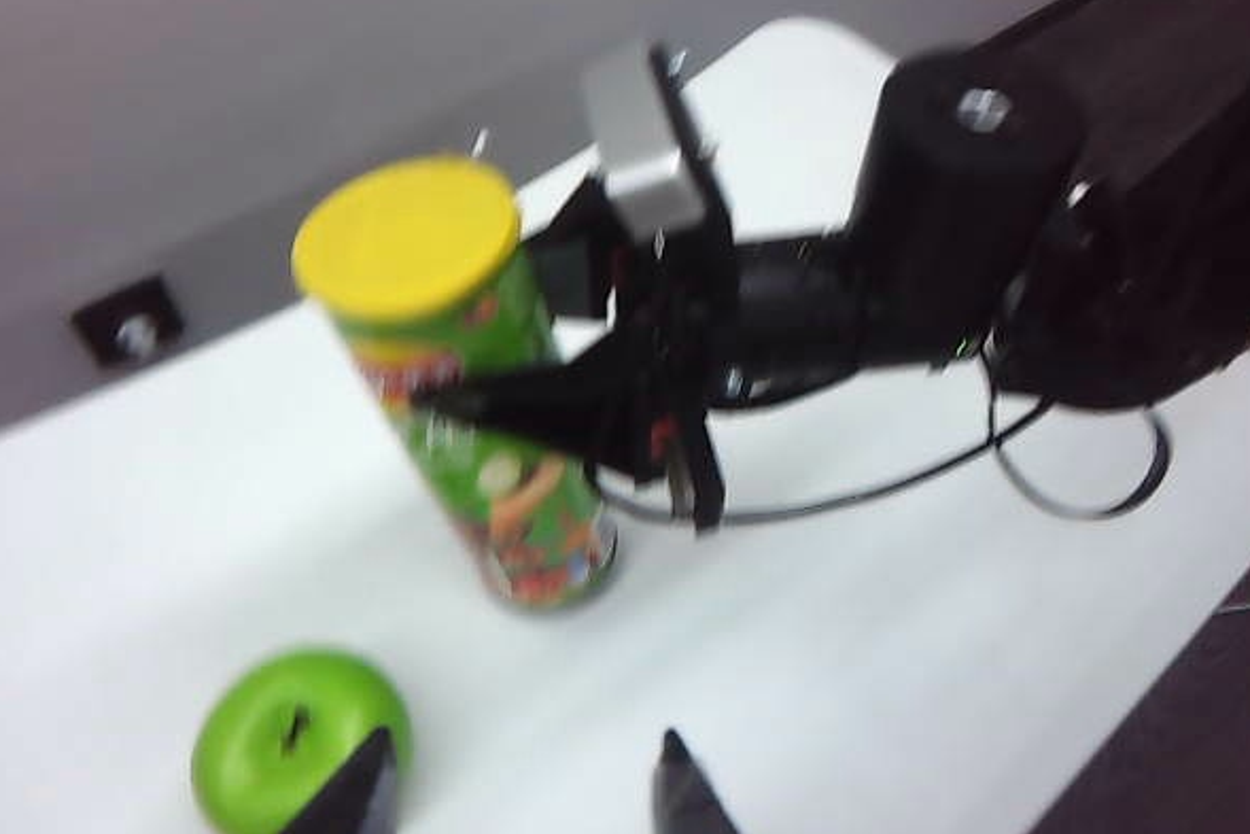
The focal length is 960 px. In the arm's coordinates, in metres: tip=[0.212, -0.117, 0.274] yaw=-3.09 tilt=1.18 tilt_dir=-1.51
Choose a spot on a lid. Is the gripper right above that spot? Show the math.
Lid: at (414, 234)
Where the gripper would land: below the picture
Offset right in the picture ≈ -0.055 m
Offset up in the picture ≈ 0.186 m
Picture right, in the arm's axes = (cos(yaw), sin(yaw)) = (cos(-3.09), sin(-3.09)) = (-0.999, -0.052)
Picture up, in the arm's axes = (-sin(yaw), cos(yaw)) = (0.052, -0.999)
Move = offset right × picture right + offset up × picture up = -0.055 × (-0.999, -0.052) + 0.186 × (0.052, -0.999) = (0.065, -0.183) m
Target = tip + move = (0.212, -0.117) + (0.065, -0.183) = (0.277, -0.300) m
Length of the move = √(0.065² + (-0.183)²) = 0.194 m
Lined up (within 0.02 m)? 0.194 ≥ 0.02, so no
